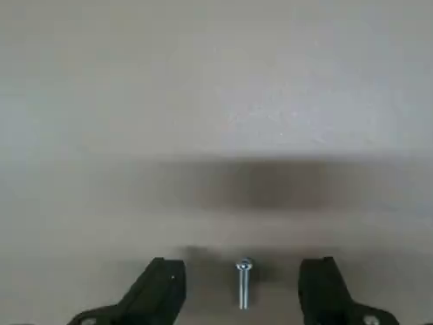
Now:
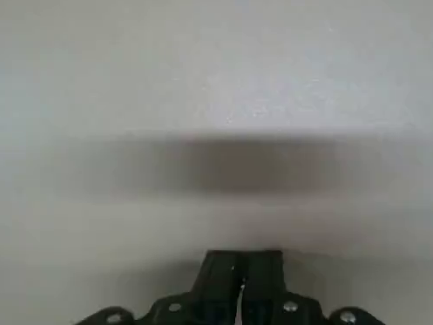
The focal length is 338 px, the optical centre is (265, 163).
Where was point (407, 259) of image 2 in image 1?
[386, 249]
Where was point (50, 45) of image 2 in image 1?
[83, 58]
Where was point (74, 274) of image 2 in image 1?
[93, 255]
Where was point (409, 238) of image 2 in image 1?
[388, 230]
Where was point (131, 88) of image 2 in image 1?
[147, 94]
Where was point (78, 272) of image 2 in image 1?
[97, 252]
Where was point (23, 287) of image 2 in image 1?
[51, 264]
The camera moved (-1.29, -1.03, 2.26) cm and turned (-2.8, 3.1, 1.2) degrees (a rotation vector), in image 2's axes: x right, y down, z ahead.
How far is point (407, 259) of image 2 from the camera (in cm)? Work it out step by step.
Match in image 1: (386, 249)
Lens distortion: small
Without the rotation = (386, 249) rotated by (2.8, -3.1, -1.2) degrees = (366, 228)
Disparity in x = 366 − 407 = -41 px
Pixels from centre = 366 − 265 = 101 px
Depth = (focal length × move right − pixels from centre × move ahead) ÷ disparity = (338 × (-1.29) − 101 × 2.26) ÷ (-41) = (-436.02 − 228.26) ÷ (-41) = -664.28 ÷ (-41) = 16.2 cm
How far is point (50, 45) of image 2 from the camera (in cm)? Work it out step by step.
Match in image 1: (83, 58)
Lens distortion: small
Without the rotation = (83, 58) rotated by (2.8, -3.1, -1.2) degrees = (53, 40)
Disparity in y = 40 − 45 = -5 px, too small to triangulate
Depth by eye ≈ 15.4 cm
